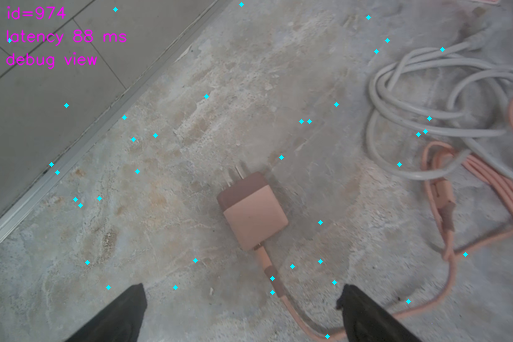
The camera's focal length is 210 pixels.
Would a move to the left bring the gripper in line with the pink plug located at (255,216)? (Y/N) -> N
